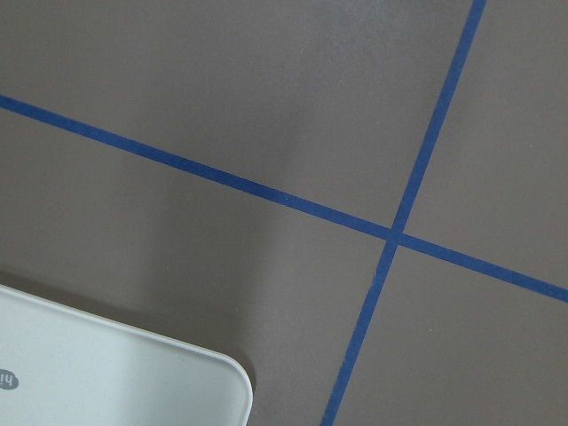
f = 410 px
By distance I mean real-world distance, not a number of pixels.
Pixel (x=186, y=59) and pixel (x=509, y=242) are 30.1 centimeters apart.
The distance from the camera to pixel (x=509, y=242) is 33.3 centimeters.
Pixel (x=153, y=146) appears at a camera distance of 33.3 centimeters.
